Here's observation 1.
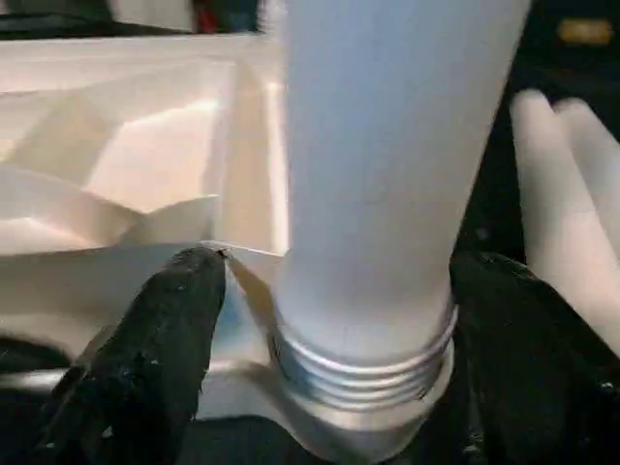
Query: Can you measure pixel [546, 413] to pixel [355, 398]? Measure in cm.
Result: I'd say 3.8 centimetres.
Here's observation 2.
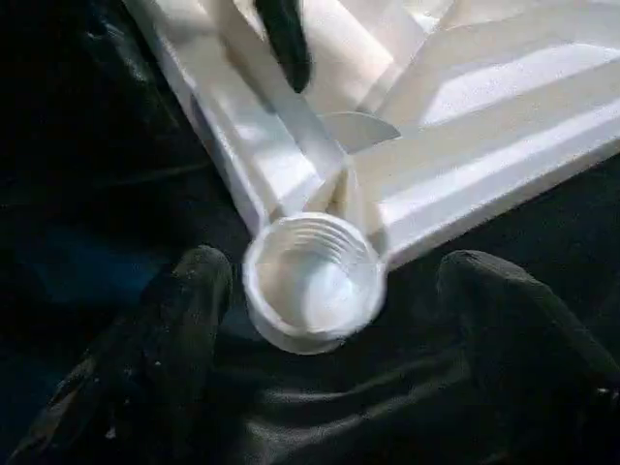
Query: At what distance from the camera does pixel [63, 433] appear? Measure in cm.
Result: It's about 5.0 centimetres away.
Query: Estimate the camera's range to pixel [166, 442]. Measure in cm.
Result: It's 6.7 centimetres away.
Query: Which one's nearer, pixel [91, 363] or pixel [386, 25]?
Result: That's pixel [91, 363].
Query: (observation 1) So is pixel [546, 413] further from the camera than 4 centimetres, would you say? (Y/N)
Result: Y
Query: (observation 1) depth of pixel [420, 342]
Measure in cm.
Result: That's 8.7 centimetres.
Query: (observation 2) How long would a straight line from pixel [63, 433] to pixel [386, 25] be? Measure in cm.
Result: About 34.1 centimetres.
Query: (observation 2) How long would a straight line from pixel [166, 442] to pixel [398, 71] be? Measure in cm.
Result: Looks like 28.4 centimetres.
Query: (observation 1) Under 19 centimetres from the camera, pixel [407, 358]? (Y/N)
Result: Y
